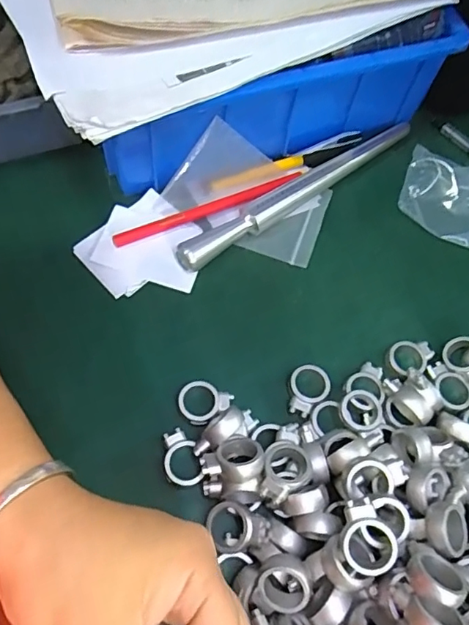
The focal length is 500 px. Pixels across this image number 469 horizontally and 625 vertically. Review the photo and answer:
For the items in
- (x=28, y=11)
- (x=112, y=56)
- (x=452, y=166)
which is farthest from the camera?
(x=452, y=166)

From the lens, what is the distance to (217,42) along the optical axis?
334mm

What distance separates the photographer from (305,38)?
33.8cm

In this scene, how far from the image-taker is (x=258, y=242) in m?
0.377

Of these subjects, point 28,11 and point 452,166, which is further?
point 452,166

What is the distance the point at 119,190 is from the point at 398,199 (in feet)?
0.721

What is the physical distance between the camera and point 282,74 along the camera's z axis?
0.333 m

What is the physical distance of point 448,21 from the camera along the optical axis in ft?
1.222

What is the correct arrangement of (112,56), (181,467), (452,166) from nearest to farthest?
(181,467)
(112,56)
(452,166)

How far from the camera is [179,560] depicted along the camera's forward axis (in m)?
0.190

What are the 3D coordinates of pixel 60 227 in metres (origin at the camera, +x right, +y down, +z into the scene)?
(-0.129, -0.063, 0.374)

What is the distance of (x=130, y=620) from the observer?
0.176m

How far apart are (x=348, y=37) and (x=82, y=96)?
18.3cm

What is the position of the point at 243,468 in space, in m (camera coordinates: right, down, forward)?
(0.005, 0.083, 0.267)

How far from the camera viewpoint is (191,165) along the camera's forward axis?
1.197ft

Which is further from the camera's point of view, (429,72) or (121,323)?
(429,72)

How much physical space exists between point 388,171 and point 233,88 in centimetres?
15.7

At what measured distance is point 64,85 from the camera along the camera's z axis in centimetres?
31.2

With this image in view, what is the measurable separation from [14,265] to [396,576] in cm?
30.9

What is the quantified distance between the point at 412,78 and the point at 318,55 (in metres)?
0.094

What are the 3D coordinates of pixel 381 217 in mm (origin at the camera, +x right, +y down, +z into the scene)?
(116, -75, 398)

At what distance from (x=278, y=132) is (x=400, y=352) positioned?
188 mm

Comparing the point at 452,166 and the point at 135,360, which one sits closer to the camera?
the point at 135,360
